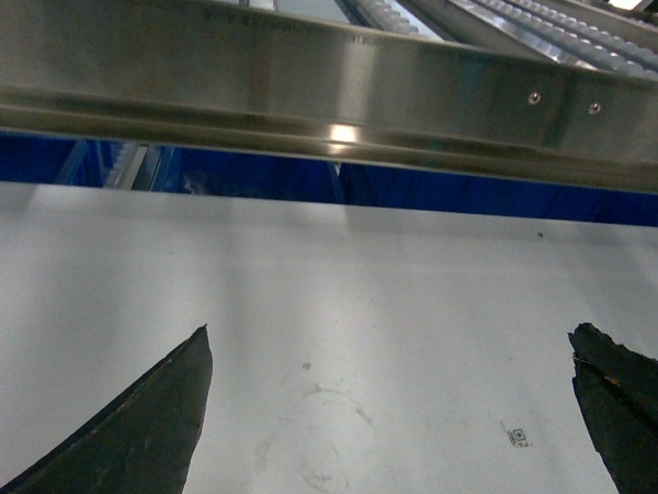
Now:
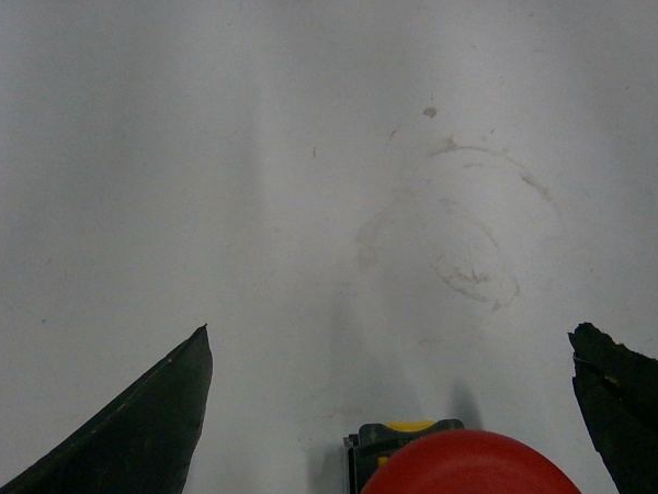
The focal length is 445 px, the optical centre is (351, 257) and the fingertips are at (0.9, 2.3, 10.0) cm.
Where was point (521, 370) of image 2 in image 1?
out of view
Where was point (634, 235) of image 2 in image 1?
[416, 448]
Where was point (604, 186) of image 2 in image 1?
[402, 416]
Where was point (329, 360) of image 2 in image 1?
out of view
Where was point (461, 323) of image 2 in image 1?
out of view
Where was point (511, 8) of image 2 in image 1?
[361, 296]
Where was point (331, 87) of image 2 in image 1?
[250, 348]
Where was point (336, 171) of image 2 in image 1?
[247, 406]
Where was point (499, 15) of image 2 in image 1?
[353, 301]
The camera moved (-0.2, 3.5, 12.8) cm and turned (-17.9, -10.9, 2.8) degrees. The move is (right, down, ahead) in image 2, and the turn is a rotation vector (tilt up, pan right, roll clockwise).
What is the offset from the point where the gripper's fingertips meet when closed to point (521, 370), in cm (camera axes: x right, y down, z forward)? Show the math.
Match in image 1: out of view, so can't triangulate
Estimated depth ≈ 13.6 cm
Right of the camera = (x - centre x) · depth / focal length = (521 - 351) · 13.6 / 445 = 5.2 cm
Down from the camera = (y - centre y) · depth / focal length = (370 - 257) · 13.6 / 445 = 3.5 cm
From the fingertips = (right, down, depth) - fingertips = (5.2, 3.5, 13.6) - (0.9, 2.3, 10.0) = (4.3, 1.2, 3.6) cm
Would closing now pinch that exact spot? no
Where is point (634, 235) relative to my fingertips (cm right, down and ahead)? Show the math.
Match in image 1: (416, 448)
Lens distortion: small
Without the rotation = (416, 448) rotated by (17.9, 10.9, -2.8) degrees = (504, 298)
Shift in x = 504 - 634 = -130 px
Pixels from centre = 504 - 351 = 153 px
Depth = (focal length · move right - pixels from centre · move ahead) / shift = (445 · (-0.2) - 153 · 12.8) / (-130) = (-89 - 1958.4) / (-130) = -2047.4 / (-130) = 15.7 cm
Right of the camera = (x - centre x) · depth / focal length = (634 - 351) · 15.7 / 445 = 10.0 cm
Down from the camera = (y - centre y) · depth / focal length = (235 - 257) · 15.7 / 445 = -0.8 cm
From the fingertips = (right, down, depth) - fingertips = (10.0, -0.8, 15.7) - (0.9, 2.3, 10.0) = (9.1, -3.1, 5.7) cm
Would closing now pinch that exact spot? no
